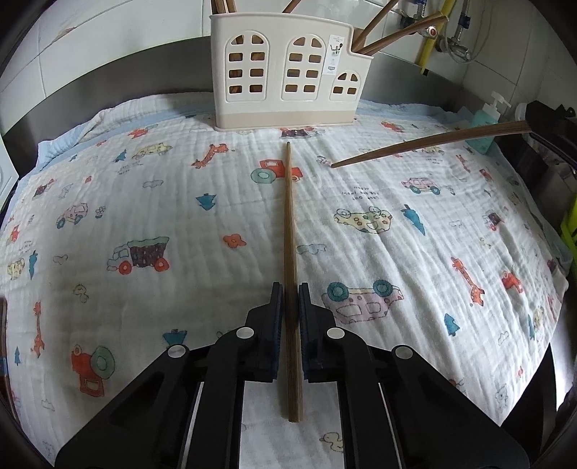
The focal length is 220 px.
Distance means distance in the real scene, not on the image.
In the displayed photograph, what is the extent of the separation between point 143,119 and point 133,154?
9.9cm

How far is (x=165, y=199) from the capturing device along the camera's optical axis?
6.33 inches

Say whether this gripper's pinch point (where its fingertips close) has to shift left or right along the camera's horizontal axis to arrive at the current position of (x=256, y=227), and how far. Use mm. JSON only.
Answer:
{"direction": "left", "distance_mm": 24}

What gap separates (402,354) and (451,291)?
0.372ft

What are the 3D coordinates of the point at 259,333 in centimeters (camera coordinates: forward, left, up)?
(8.3, 1.3, -4.0)

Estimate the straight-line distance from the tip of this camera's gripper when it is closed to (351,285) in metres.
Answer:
0.039

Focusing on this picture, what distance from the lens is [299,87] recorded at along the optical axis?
0.693 feet

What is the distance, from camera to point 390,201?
0.608 feet

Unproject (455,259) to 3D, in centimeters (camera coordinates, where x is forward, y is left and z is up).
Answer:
(15.6, -14.4, -2.3)

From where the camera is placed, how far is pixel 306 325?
0.281 feet

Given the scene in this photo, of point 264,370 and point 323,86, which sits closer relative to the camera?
point 264,370

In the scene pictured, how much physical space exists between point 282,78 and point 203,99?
0.150 meters

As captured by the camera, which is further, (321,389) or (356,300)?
(356,300)

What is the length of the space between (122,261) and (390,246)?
196mm

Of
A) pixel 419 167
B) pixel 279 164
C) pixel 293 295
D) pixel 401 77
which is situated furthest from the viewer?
pixel 401 77

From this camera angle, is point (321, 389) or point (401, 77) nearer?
point (321, 389)

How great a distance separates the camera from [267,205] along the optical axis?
6.60 inches

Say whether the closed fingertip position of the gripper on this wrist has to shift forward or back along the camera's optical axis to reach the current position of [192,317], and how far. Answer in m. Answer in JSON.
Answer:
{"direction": "back", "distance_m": 0.019}

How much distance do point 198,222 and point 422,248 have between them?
0.174 m

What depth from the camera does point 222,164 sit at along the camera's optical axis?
193 millimetres

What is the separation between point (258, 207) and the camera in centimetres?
16.5

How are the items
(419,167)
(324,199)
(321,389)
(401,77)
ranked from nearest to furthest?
1. (321,389)
2. (324,199)
3. (419,167)
4. (401,77)

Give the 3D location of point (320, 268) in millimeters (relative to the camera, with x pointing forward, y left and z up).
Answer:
(140, -19, -22)

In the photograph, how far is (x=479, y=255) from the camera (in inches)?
6.40

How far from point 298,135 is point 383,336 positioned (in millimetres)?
218

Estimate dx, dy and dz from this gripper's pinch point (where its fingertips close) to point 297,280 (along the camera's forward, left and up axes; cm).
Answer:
(0.2, -0.4, 0.6)

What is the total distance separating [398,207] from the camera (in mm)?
182
